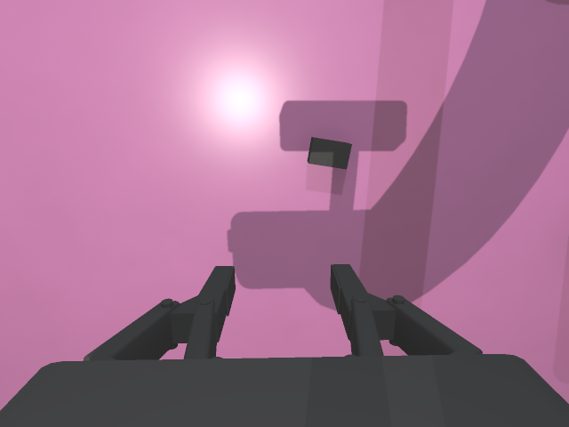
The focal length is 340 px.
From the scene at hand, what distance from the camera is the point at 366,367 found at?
0.076 m

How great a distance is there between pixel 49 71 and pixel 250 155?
0.174 metres

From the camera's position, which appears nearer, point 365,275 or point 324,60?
point 324,60

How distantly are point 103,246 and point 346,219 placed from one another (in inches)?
9.10

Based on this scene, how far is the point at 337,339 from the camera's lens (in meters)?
0.357

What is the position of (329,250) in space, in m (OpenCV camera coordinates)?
(0.044, 0.036, 0.326)

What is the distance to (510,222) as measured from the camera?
1.063 feet

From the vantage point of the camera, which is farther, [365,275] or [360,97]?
[365,275]

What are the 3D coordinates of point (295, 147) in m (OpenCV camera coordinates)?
(0.010, -0.058, 0.297)

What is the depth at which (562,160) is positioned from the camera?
0.308 metres

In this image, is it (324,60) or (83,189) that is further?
(83,189)

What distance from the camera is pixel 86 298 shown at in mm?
333

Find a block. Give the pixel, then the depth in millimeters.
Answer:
(329,153), 285 millimeters

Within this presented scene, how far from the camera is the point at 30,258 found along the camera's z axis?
12.56 inches

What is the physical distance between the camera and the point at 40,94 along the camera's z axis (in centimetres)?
27.8

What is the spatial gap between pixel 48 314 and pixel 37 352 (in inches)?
1.95

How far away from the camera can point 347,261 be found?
0.331 meters

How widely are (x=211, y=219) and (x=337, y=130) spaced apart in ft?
0.460
